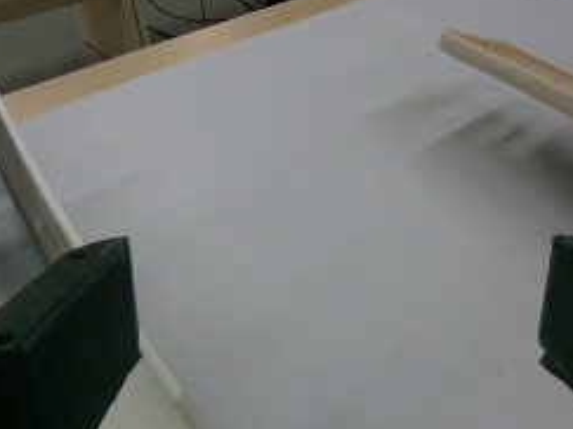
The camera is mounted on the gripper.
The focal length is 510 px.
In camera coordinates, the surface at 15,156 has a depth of 0.22 meters.
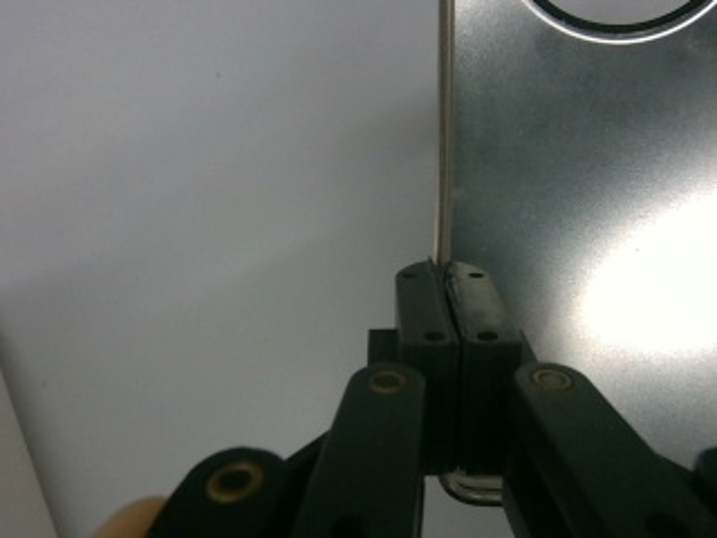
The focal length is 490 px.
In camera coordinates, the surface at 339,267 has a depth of 0.16 meters.
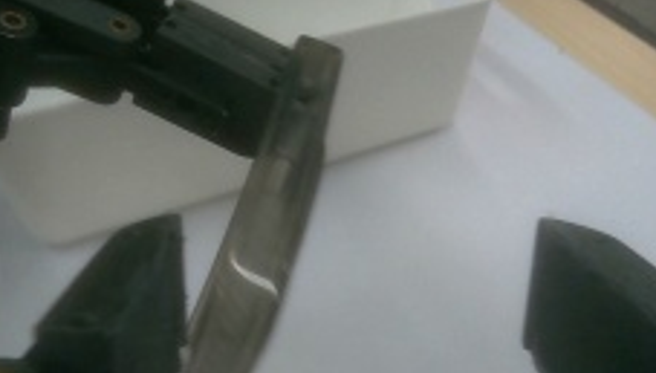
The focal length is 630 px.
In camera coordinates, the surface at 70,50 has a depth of 0.13 meters.
